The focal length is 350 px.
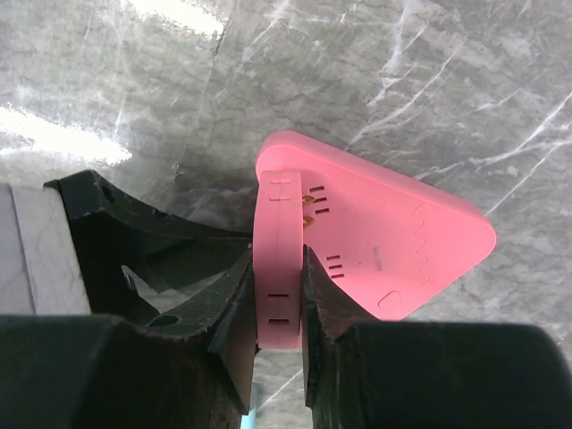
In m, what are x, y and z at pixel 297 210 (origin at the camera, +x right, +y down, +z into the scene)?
(0.002, -0.001, 0.142)

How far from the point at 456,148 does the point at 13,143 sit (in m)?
0.252

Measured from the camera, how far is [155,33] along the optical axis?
0.571 feet

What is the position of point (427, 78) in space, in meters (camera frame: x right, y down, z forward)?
(0.077, -0.077, 0.200)

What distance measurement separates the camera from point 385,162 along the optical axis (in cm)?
21.6

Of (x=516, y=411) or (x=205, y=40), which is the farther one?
(x=205, y=40)

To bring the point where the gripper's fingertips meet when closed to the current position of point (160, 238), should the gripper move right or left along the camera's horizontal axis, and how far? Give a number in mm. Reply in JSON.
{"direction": "left", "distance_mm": 52}

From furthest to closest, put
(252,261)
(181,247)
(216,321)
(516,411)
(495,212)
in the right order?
(495,212), (181,247), (252,261), (216,321), (516,411)

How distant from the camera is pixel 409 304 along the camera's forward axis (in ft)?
0.672

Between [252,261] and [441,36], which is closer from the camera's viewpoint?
[252,261]

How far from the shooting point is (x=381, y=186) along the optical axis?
6.81 inches

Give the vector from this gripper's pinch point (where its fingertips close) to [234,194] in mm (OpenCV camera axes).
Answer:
(-29, -29, 62)

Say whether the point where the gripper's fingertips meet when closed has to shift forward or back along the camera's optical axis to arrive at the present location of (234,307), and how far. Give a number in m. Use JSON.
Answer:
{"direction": "back", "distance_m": 0.055}

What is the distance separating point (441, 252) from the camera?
7.47 inches

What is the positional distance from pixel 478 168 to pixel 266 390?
22.5cm

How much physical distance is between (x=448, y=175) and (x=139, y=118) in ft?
0.615

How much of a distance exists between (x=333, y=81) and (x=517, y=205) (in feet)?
0.510

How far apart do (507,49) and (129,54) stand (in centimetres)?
20.7

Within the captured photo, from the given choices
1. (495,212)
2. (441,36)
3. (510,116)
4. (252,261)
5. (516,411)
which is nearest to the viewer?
(516,411)

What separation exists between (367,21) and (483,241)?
0.133m

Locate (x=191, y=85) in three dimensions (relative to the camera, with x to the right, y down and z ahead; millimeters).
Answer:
(-53, -67, 185)

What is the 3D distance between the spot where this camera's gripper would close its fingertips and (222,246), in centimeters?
4.5

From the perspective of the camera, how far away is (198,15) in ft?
0.569

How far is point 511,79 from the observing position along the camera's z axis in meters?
0.206

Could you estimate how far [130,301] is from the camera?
0.152 m

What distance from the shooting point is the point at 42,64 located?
6.81 inches

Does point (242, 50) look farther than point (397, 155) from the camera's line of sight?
No
